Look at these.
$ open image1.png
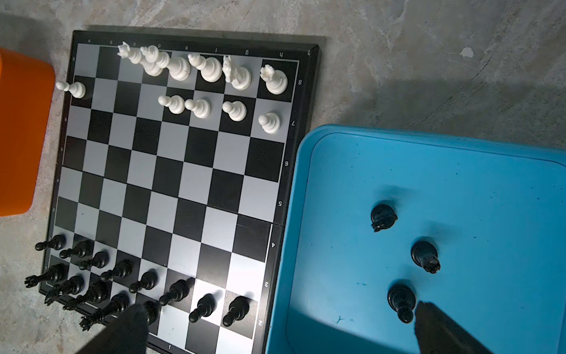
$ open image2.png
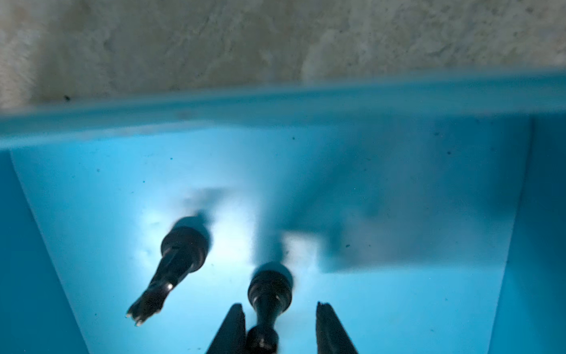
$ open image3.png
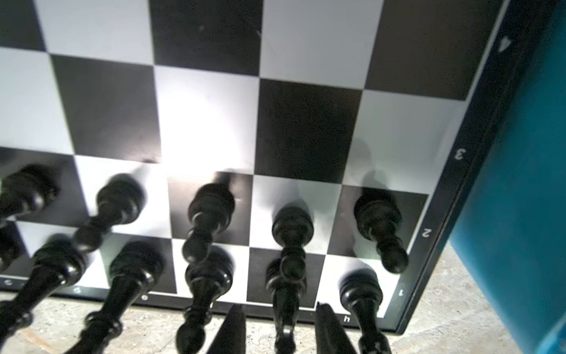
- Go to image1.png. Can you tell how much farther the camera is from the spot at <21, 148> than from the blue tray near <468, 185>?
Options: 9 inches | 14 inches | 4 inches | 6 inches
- 4 inches
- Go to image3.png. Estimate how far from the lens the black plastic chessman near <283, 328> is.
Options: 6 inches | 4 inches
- 4 inches
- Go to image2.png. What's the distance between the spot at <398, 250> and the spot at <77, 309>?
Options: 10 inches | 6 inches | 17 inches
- 6 inches
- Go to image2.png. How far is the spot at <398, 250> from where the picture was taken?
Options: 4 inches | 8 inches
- 4 inches
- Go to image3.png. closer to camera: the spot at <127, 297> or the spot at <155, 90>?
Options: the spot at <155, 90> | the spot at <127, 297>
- the spot at <155, 90>
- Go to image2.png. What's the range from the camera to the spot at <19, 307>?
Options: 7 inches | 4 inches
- 4 inches
